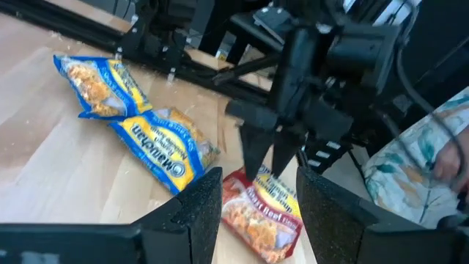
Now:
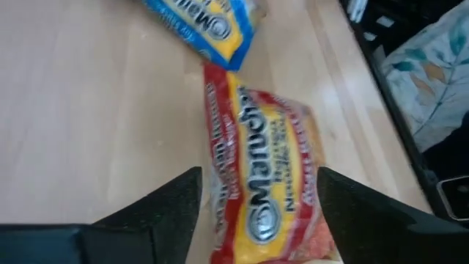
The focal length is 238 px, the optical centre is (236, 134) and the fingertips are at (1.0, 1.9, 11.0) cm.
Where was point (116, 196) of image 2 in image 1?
out of view
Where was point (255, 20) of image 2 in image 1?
[206, 161]
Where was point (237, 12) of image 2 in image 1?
[191, 158]
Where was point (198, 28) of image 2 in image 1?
[163, 169]
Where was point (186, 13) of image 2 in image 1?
[157, 160]
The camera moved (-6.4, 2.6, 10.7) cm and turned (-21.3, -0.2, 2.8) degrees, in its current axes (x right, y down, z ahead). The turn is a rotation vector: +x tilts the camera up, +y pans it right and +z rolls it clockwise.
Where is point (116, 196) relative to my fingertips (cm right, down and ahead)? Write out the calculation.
Same point in image 1: out of view, so can't triangulate
Depth: about 14.5 cm
Right of the camera = (x - centre x) * depth / focal length = (116 - 236) * 14.5 / 238 = -7.3 cm
Down from the camera = (y - centre y) * depth / focal length = (196 - 134) * 14.5 / 238 = 3.8 cm
From the fingertips = (right, down, depth) - fingertips = (-7.3, 3.8, 14.5) - (1.0, 1.9, 11.0) = (-8.3, 1.9, 3.5) cm
Between the fingers? no
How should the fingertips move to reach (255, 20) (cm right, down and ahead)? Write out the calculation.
Same point in image 1: (206, 161)
Lens distortion: small
With the camera's turn undone = (206, 161) rotated by (21.3, 0.2, -2.8) degrees = (205, 73)
Disparity in y = 73 - 20 = 53 px
Pixels from centre = 73 - 134 = -61 px
Depth = (focal length * move down - pixels from centre * move ahead) / disparity = (238 * 2.6 - (-61) * 10.7) / 53 = (618.8 - (-652.7)) / 53 = 1271.5 / 53 = 24.0 cm
Right of the camera = (x - centre x) * depth / focal length = (255 - 236) * 24.0 / 238 = 1.9 cm
Down from the camera = (y - centre y) * depth / focal length = (20 - 134) * 24.0 / 238 = -11.5 cm
From the fingertips = (right, down, depth) - fingertips = (1.9, -11.5, 24.0) - (1.0, 1.9, 11.0) = (0.9, -13.4, 13.0) cm
Between the fingers? no
